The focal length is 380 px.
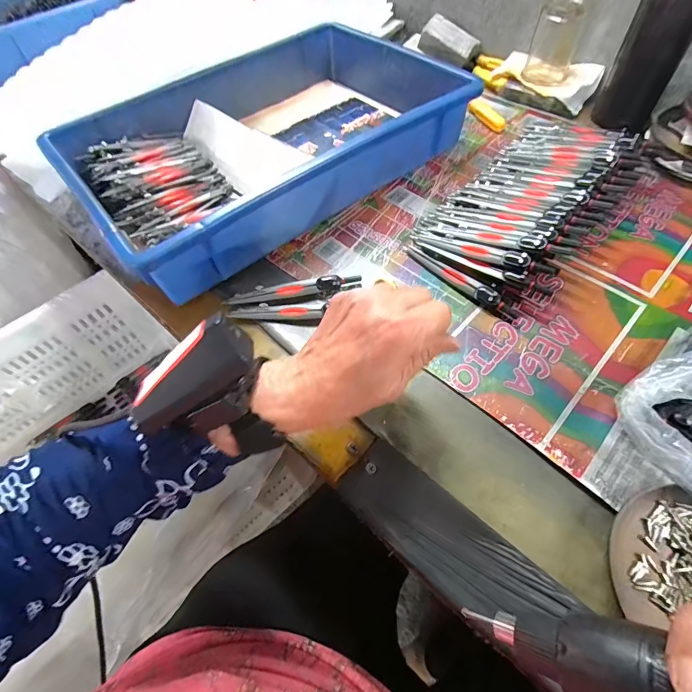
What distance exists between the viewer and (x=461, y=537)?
0.242 metres

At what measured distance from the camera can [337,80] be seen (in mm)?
587

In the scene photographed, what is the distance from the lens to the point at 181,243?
0.307 m

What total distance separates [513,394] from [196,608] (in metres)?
0.346

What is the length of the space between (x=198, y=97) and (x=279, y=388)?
0.460 meters

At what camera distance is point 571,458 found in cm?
26.5

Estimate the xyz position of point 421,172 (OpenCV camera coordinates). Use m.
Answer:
(0.092, -0.212, 0.458)

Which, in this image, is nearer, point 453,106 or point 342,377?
point 342,377

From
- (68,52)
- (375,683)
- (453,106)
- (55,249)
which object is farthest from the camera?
(55,249)

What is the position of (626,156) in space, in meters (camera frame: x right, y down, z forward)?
(0.287, -0.194, 0.385)

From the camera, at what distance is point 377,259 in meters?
0.387

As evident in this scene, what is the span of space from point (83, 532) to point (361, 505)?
6.58 inches

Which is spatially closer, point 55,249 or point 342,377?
point 342,377

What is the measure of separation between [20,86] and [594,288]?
83.9cm

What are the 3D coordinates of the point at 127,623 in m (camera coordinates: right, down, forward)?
(-0.244, 0.311, 0.421)

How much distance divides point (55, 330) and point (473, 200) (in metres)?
0.609

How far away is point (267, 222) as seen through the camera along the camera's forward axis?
361 millimetres

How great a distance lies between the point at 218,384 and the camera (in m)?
0.196

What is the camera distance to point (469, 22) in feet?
1.873

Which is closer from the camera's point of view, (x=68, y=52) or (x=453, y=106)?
(x=453, y=106)

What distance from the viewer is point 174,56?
0.789m

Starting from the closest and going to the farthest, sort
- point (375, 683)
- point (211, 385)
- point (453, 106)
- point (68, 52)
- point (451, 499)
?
point (211, 385) → point (451, 499) → point (375, 683) → point (453, 106) → point (68, 52)

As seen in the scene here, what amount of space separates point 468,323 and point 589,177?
0.199 m
